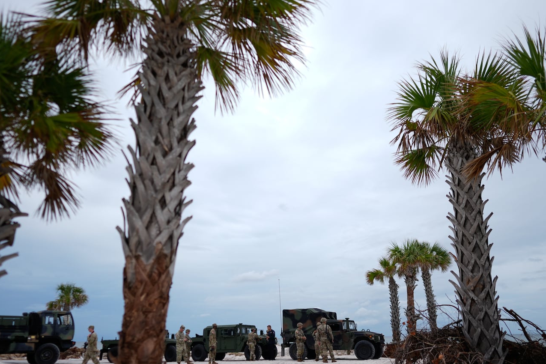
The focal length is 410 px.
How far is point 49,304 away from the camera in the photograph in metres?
28.9

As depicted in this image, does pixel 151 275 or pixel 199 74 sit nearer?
pixel 151 275

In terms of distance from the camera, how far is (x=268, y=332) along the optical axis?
20.3 metres

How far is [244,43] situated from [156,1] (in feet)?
3.49

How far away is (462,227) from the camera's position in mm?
6383

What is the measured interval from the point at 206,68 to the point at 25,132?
90.7 inches

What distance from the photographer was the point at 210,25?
5.08m

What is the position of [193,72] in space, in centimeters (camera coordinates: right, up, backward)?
(-83, 114, -436)

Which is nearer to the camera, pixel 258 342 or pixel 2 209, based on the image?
pixel 2 209

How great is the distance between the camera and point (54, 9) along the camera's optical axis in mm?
4577

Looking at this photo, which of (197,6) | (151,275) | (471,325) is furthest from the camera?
(471,325)

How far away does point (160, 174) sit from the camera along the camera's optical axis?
3864 mm

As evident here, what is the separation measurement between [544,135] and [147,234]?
501cm

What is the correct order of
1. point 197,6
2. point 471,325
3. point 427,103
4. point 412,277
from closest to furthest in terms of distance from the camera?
point 197,6, point 471,325, point 427,103, point 412,277

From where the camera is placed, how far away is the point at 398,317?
2620cm

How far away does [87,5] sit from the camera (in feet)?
14.6

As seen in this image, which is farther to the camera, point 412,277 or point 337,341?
point 412,277

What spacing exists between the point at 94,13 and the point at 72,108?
114 centimetres

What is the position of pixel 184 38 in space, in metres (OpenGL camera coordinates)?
(-0.95, 1.54, -4.52)

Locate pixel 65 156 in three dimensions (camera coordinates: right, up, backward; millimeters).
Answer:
(-2619, 324, -5286)

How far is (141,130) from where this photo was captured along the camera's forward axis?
3973mm

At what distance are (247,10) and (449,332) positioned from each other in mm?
5453

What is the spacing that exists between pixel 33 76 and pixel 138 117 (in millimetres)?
1378
